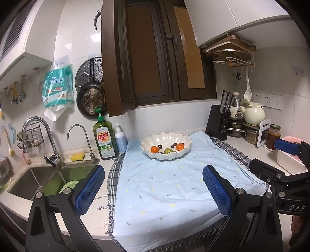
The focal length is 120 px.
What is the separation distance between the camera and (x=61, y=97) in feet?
1.71

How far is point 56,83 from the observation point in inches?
19.85

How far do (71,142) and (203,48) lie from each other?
1162 millimetres

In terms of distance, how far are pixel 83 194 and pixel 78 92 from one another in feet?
2.32

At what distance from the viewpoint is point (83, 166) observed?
0.62 m

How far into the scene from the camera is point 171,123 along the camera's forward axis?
0.80m

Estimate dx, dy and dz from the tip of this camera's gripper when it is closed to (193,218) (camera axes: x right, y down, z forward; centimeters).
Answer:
(11.3, 20.9, 12.8)

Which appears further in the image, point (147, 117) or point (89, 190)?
point (147, 117)

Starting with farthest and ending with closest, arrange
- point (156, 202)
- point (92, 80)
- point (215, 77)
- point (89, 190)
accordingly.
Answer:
point (215, 77), point (92, 80), point (156, 202), point (89, 190)

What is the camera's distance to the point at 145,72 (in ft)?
2.64

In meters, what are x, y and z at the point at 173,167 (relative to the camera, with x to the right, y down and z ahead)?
(0.091, 0.161, 0.519)

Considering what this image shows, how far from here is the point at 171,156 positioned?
1.788ft

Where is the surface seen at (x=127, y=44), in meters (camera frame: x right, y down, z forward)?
(-0.156, -0.516, 0.560)

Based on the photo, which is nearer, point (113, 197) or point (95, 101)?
point (113, 197)

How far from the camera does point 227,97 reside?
0.57 m

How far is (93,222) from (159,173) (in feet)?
1.09

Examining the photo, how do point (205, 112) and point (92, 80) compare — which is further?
point (205, 112)

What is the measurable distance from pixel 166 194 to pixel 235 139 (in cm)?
64.4

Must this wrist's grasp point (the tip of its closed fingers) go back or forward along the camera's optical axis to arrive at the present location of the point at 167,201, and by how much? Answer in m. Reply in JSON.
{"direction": "forward", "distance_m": 0.205}

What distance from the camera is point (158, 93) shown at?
86.8 cm

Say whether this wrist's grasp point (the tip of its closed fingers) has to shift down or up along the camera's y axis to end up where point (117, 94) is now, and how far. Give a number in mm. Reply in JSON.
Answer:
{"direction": "up", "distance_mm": 173}

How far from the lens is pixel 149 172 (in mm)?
505

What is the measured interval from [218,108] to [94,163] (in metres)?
0.83

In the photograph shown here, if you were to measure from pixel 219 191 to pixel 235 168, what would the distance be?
0.47 m

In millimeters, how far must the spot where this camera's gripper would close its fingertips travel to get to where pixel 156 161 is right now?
464

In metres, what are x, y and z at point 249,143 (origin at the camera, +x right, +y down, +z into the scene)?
(0.639, 0.075, 0.604)

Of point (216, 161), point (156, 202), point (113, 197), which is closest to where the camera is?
point (156, 202)
